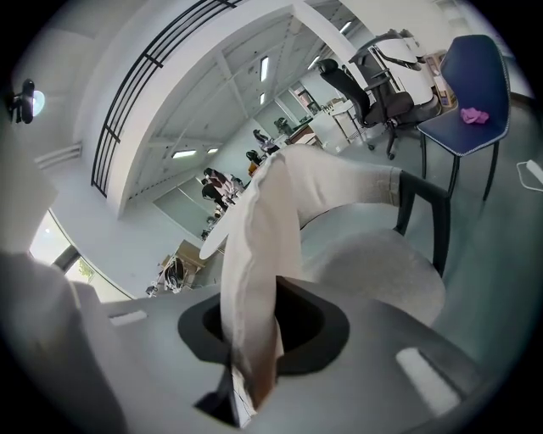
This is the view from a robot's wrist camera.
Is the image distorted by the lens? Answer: Yes, it has a strong fisheye look with curved lines and dark corners.
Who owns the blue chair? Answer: Can't tell from the photo.
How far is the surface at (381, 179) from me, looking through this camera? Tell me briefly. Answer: Estimated at 0.8 feet.
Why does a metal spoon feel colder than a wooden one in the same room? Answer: Metal conducts heat away from your hand faster than wood does.
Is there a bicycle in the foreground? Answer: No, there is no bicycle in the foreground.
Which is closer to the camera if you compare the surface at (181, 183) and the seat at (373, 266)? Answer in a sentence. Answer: The seat at (373, 266) is nearer the lens.
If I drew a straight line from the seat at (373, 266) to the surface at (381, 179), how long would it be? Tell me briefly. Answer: About 0.7 feet, straight-line.
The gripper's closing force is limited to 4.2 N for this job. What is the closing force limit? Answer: 4.2 N.
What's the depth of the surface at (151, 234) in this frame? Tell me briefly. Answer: Approximately 8.3 feet.
